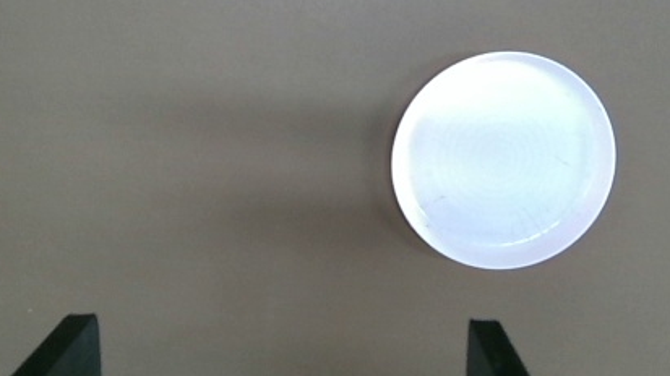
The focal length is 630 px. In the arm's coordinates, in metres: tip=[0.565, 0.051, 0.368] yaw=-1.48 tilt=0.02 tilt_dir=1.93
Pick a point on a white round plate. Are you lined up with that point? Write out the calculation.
White round plate: at (505, 140)
Going straight down, the gripper lands at: (322, 124)
Error right in the image ≈ 0.152 m
Error up in the image ≈ -0.015 m
Image right, in the arm's axes = (cos(yaw), sin(yaw)) = (cos(-1.48), sin(-1.48)) = (0.091, -0.996)
Image up, in the arm's axes = (-sin(yaw), cos(yaw)) = (0.996, 0.091)
Move = error right * image right + error up * image up = 0.152 * (0.091, -0.996) + (-0.015) * (0.996, 0.091) = (-0.001, -0.153) m
New position = tip + move = (0.565, 0.051) + (-0.001, -0.153) = (0.564, -0.102) m
Distance to move = sqrt((-0.001)^2 + (-0.153)^2) = 0.153 m
Lined up (within 0.02 m)? 0.153 >= 0.02, so no
